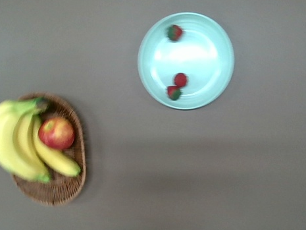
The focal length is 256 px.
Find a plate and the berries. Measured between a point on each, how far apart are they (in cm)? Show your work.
Plate: at (204, 52), depth ~ 54.4 cm
Berries: at (173, 92), depth ~ 55.2 cm
Difference in the image plane ~ 10.7 cm
Depth difference = 55.2 - 54.4 = 0.8 cm
Distance = sqrt(difference in the image plane**2 + depth difference**2) = sqrt(10.7**2 + 0.8**2) = 10.7 cm
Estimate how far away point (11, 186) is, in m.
0.679
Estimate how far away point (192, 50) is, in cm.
54.6
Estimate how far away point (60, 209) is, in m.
0.675
